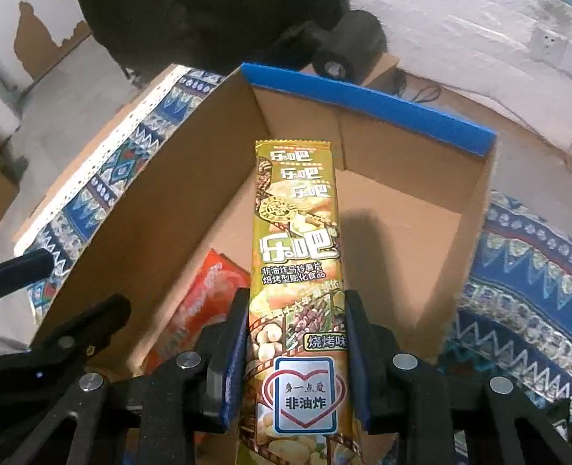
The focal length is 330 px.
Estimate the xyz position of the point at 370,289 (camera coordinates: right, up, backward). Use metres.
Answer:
(0.069, -0.047, -0.261)

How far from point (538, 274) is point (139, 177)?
331 millimetres

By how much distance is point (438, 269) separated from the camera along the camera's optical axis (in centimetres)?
25.3

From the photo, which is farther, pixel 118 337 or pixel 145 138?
pixel 145 138

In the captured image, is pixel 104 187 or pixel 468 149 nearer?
pixel 468 149

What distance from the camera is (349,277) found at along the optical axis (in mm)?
270

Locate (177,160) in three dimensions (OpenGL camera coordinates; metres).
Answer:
(-0.089, 0.058, -0.250)

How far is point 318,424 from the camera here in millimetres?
84

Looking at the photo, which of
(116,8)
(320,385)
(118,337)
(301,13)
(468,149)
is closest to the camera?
(320,385)

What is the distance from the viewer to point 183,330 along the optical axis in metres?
0.25

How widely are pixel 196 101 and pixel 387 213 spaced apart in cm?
30.2

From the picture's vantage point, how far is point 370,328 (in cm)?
9.5

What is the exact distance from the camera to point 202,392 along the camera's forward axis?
75 mm

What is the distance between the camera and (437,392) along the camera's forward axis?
0.215 ft

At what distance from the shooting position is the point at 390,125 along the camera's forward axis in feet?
0.74

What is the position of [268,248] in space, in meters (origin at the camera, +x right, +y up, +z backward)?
(-0.007, -0.006, -0.120)

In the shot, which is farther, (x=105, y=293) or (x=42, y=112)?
(x=42, y=112)

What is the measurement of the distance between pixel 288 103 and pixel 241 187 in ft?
0.33

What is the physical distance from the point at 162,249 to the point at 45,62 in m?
2.36

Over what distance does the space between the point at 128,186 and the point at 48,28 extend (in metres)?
2.35

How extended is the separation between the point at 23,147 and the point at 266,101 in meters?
1.67

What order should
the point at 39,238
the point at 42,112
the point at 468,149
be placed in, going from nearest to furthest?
1. the point at 468,149
2. the point at 39,238
3. the point at 42,112

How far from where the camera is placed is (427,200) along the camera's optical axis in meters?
0.28
